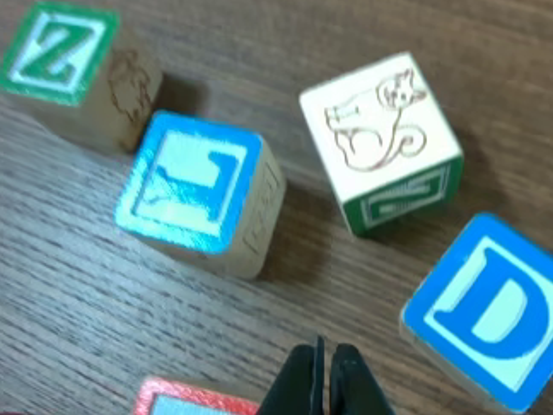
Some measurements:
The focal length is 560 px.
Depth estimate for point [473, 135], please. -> Estimated at 15 centimetres.
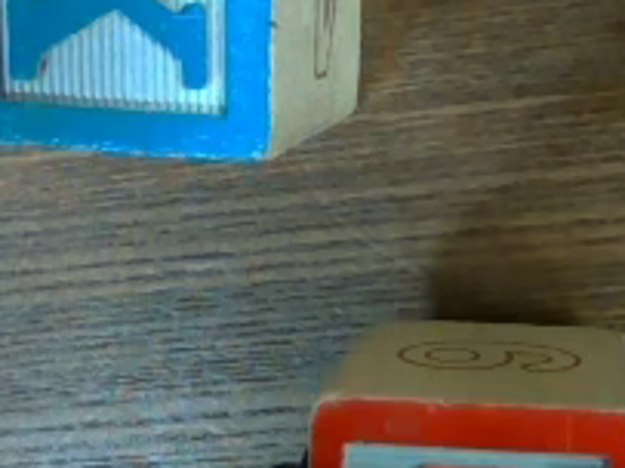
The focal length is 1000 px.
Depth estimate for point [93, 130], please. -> Estimated at 9 centimetres.
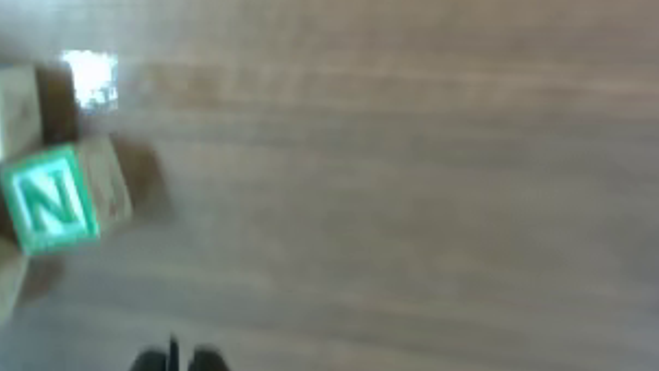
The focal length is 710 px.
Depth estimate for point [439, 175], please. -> Estimated at 23 centimetres.
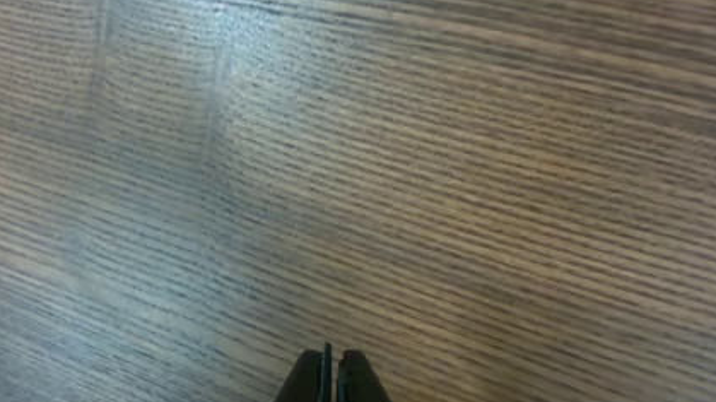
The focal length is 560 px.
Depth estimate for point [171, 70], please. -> Estimated at 14 centimetres.
